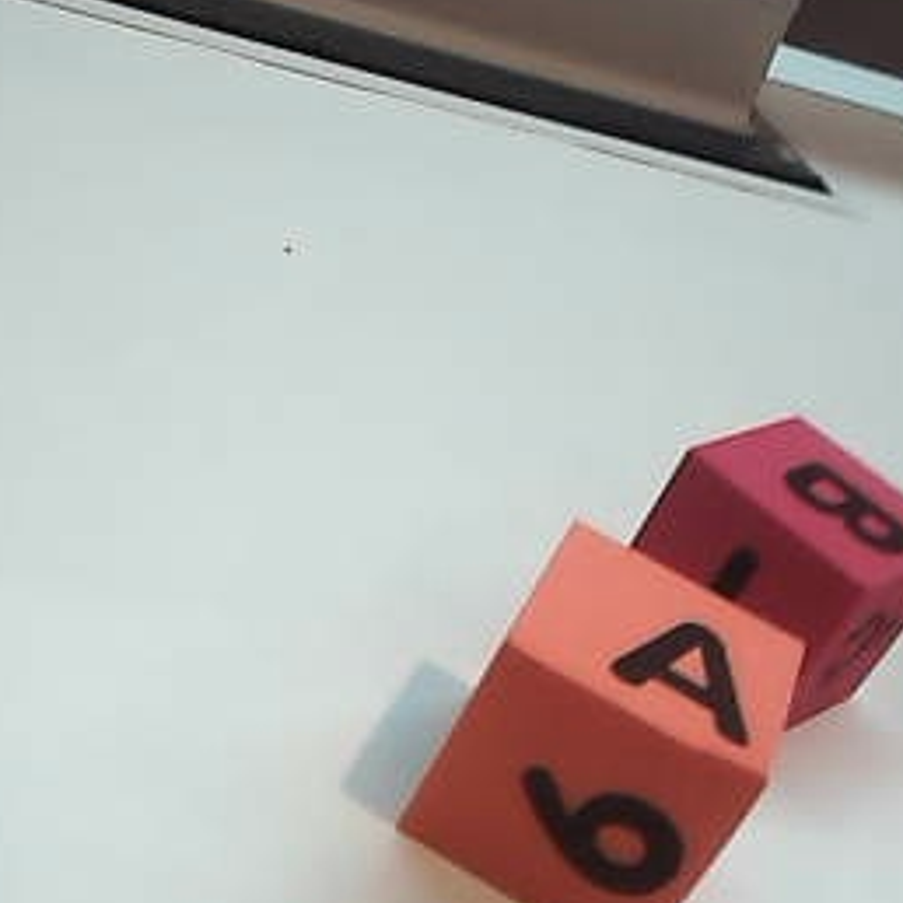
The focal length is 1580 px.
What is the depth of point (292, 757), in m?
0.312
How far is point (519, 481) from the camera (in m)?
0.424
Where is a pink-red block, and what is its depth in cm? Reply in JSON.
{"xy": [768, 516], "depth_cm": 34.9}
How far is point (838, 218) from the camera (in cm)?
68.0
